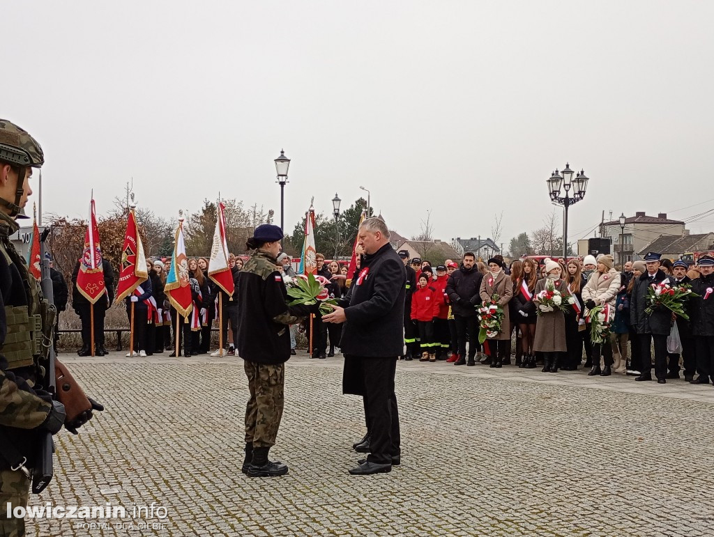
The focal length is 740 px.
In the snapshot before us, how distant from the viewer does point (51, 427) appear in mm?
3125

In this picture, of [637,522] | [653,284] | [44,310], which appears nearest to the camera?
[44,310]

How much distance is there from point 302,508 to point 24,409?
313 centimetres

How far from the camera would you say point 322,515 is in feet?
18.2

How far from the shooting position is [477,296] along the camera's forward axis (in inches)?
603

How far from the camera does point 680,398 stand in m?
11.2

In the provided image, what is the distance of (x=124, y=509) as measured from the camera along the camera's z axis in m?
5.64

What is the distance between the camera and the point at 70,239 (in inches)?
1082

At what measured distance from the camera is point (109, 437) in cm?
823

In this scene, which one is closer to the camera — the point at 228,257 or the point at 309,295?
the point at 309,295

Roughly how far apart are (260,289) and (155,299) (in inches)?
425

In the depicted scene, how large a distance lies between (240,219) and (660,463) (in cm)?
4619

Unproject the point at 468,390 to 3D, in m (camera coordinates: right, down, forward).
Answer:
(1.77, 1.95, 11.82)

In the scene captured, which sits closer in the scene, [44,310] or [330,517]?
[44,310]

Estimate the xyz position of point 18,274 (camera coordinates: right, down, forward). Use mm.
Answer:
(-1465, 24, 3209)

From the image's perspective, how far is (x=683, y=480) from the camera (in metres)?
6.52

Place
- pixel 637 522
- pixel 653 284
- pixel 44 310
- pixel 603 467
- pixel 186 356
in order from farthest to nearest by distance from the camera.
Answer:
pixel 186 356 > pixel 653 284 > pixel 603 467 > pixel 637 522 > pixel 44 310

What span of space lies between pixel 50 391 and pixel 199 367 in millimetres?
11557

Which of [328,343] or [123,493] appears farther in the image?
[328,343]

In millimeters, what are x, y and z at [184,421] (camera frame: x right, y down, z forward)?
(-2139, 1893, 9188)

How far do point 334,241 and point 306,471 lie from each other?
153ft

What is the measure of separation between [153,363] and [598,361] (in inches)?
350

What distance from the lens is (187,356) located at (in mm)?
16703
